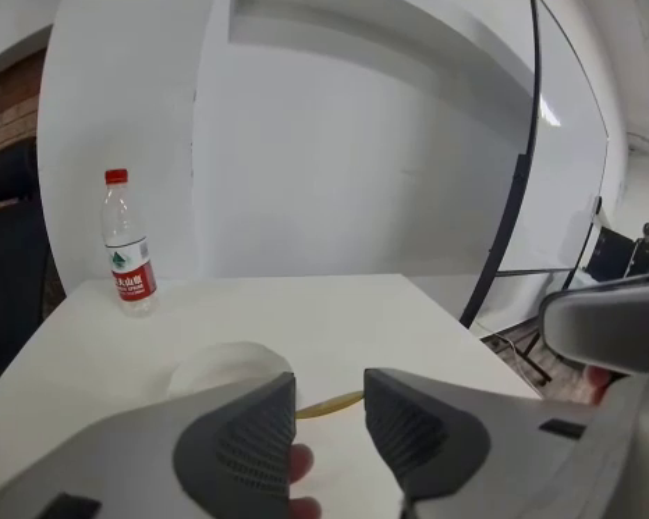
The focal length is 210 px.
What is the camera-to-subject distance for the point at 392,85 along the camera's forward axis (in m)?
0.504

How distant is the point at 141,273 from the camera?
0.238m

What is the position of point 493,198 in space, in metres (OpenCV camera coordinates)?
(0.752, -0.280, 0.787)

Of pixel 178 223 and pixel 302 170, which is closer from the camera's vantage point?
pixel 178 223

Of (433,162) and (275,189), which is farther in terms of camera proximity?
(433,162)

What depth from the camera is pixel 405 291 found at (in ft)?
1.526

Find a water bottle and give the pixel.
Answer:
(128, 242)

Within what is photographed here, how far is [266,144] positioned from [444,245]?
0.740 m

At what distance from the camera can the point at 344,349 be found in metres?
0.278

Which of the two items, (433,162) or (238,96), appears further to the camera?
(433,162)

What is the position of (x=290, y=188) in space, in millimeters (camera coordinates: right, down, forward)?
(-90, -191, 544)

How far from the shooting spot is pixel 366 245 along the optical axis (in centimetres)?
68.4

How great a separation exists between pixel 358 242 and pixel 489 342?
154.5 cm

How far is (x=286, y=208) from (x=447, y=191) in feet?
1.905

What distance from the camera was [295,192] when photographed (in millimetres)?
553

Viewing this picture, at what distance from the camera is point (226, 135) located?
444 mm

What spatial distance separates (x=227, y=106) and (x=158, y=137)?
0.221 meters

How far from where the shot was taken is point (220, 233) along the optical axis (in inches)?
20.78
